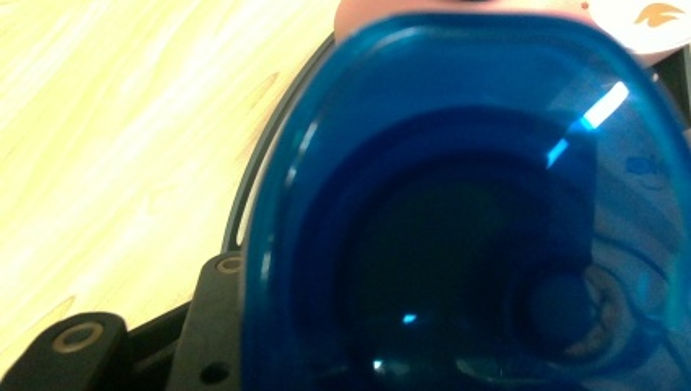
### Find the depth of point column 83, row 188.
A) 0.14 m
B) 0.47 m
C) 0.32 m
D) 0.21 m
D

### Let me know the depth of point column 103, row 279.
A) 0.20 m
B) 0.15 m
A

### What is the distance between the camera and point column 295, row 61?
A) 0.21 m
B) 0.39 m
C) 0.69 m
A

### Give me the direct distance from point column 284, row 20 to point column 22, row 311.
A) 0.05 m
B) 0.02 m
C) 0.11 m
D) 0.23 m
D

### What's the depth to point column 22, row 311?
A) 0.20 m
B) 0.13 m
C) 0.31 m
A

